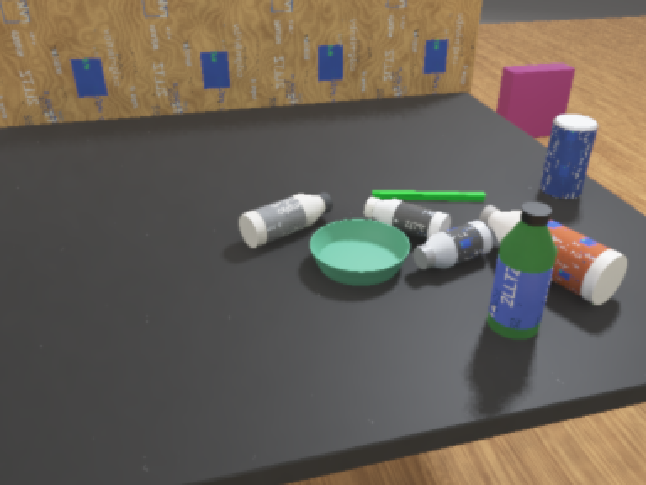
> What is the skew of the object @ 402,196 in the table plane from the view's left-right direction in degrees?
3
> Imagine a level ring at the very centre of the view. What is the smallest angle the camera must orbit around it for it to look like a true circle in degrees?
58
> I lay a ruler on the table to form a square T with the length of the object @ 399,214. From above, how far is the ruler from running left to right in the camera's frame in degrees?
56
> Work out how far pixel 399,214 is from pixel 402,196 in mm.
117
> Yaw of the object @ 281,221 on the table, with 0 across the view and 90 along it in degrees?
38
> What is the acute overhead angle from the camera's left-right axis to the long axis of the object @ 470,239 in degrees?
30
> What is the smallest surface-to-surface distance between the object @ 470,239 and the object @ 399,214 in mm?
10
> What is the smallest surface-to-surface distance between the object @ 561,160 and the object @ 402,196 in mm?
102
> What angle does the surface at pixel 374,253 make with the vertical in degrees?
90
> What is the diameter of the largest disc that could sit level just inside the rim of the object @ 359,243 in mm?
128
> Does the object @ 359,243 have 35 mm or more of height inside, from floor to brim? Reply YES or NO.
NO
